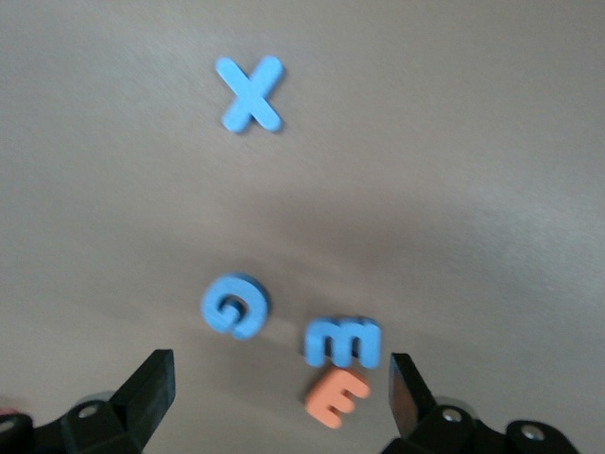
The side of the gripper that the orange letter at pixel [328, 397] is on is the right.
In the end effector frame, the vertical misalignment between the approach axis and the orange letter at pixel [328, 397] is 3 centimeters down.
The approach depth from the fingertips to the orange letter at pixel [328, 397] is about 2 centimeters.
